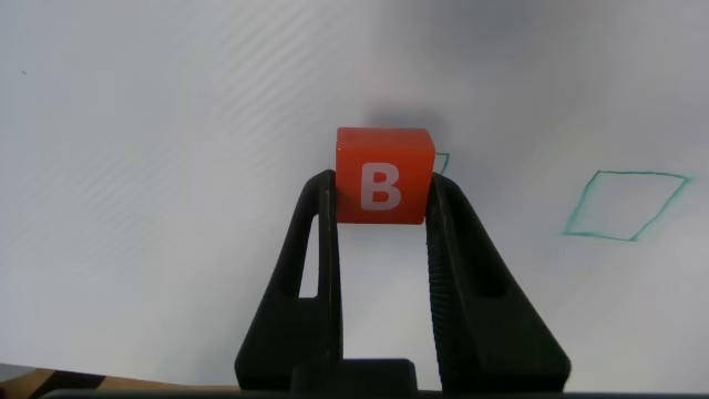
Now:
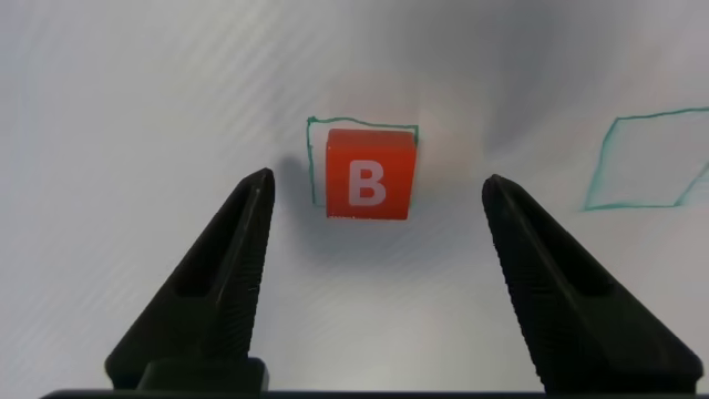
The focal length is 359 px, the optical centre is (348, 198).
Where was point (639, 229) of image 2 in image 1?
[602, 254]
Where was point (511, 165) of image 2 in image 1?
[514, 194]
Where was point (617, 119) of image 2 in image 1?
[598, 171]
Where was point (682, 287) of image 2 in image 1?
[628, 302]
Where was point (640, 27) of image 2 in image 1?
[626, 109]
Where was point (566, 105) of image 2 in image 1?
[563, 156]
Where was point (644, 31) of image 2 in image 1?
[627, 113]
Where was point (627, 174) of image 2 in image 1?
[600, 212]
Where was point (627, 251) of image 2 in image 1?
[591, 269]
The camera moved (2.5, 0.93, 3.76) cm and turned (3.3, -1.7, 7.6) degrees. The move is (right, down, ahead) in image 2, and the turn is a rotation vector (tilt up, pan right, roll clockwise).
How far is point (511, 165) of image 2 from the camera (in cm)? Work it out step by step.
In image 1: (514, 194)
Lens distortion: small
Without the rotation = (514, 194) rotated by (-3.3, 1.7, -7.6) degrees = (526, 192)
Disparity in y = 192 - 165 = 27 px
Pixels from centre = 192 - 198 = -6 px
Depth = (focal length · move down - pixels from centre · move ahead) / disparity = (359 · 0.93 - (-6) · 3.76) / 27 = (333.87 - (-22.56)) / 27 = 356.43 / 27 = 13.2 cm
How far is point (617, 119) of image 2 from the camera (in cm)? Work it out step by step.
In image 1: (598, 171)
Lens distortion: small
Without the rotation = (598, 171) rotated by (-3.3, 1.7, -7.6) degrees = (608, 157)
Disparity in y = 157 - 119 = 38 px
Pixels from centre = 157 - 198 = -41 px
Depth = (focal length · move down - pixels from centre · move ahead) / disparity = (359 · 0.93 - (-41) · 3.76) / 38 = (333.87 - (-154.16)) / 38 = 488.03 / 38 = 12.8 cm
